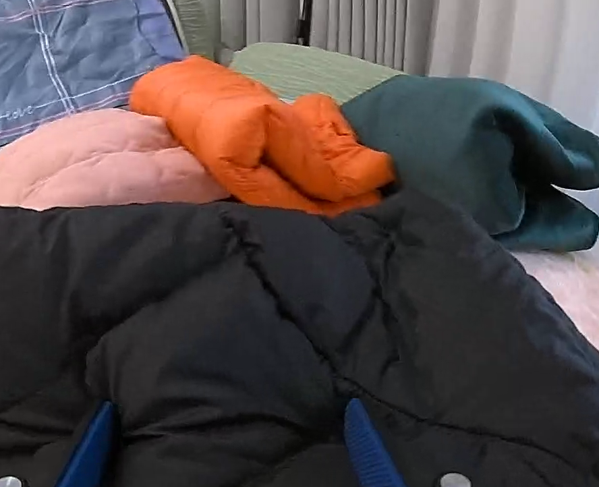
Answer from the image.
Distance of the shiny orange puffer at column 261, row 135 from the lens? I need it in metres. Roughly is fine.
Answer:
0.31 metres
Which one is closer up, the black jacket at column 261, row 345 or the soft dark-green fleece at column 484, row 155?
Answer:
the black jacket
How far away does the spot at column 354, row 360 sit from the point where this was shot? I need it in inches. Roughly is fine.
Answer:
5 inches
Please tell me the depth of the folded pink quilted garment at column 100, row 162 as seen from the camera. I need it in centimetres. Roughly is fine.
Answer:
31 centimetres
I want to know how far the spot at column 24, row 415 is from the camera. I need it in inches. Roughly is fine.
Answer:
4 inches
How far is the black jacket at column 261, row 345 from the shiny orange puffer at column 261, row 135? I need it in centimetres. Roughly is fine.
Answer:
22 centimetres
